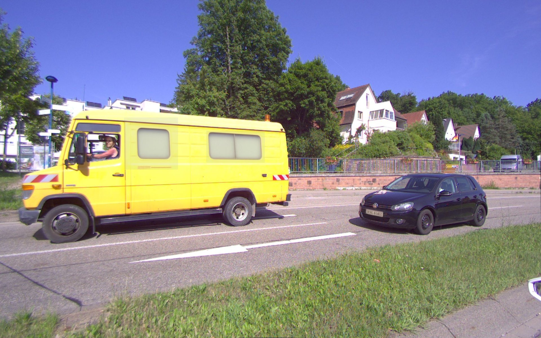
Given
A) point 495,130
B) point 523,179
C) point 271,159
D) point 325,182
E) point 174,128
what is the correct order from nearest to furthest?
point 174,128
point 271,159
point 325,182
point 523,179
point 495,130

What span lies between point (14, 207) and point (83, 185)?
4.71 meters

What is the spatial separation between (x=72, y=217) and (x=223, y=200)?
3.12m

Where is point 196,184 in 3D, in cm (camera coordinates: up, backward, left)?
(-30, -674, 185)

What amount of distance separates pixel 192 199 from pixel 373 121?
3737cm

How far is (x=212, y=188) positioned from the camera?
6.94m

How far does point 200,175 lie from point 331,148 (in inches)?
1035

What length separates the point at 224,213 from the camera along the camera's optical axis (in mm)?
7129

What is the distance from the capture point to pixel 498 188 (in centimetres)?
2095

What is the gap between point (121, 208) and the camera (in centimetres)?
596

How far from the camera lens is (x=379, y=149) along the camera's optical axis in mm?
28850

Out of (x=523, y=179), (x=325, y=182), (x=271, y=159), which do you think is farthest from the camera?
(x=523, y=179)

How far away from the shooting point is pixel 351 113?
3796 centimetres

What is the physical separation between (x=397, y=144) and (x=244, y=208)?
27.5 m

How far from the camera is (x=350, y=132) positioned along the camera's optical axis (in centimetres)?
3793

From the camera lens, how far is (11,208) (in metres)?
8.16

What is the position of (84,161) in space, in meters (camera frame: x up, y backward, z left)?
(0.19, -5.55, 3.77)

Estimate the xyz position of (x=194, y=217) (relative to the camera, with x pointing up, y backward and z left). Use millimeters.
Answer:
(-1335, -8313, 2332)

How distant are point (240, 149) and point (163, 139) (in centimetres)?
202

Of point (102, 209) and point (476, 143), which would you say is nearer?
point (102, 209)

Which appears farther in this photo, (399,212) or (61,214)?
(399,212)

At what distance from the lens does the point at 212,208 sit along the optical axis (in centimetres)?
743
